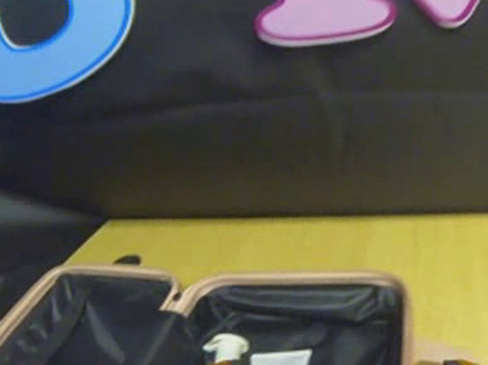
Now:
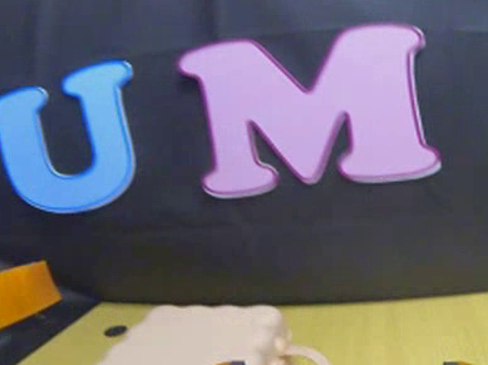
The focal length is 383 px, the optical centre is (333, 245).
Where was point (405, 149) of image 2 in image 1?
out of view
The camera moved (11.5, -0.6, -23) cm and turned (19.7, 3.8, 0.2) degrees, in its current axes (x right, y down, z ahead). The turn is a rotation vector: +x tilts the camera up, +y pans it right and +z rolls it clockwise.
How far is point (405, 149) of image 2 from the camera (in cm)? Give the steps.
Match in image 1: out of view, so can't triangulate
Depth by eye ~ 52.2 cm
